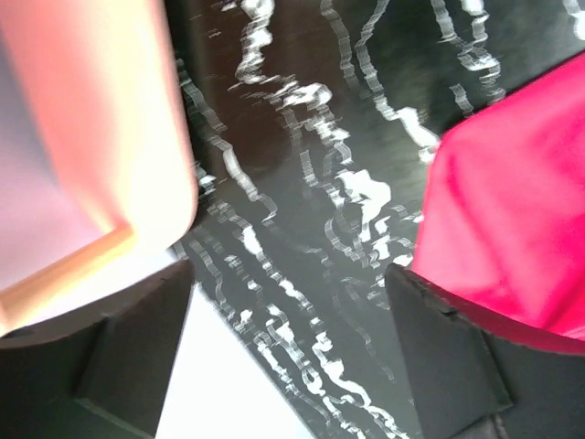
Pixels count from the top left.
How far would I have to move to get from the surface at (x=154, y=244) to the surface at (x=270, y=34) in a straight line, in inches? 9.0 inches.
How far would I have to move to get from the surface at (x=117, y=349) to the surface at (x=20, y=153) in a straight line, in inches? 14.3 inches.
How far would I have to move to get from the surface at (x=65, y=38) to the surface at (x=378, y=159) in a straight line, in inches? 10.6 inches.
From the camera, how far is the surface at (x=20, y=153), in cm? 35.0 centimetres.
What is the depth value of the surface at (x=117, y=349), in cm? 8.6 centimetres.
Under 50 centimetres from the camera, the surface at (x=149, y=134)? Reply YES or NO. YES.
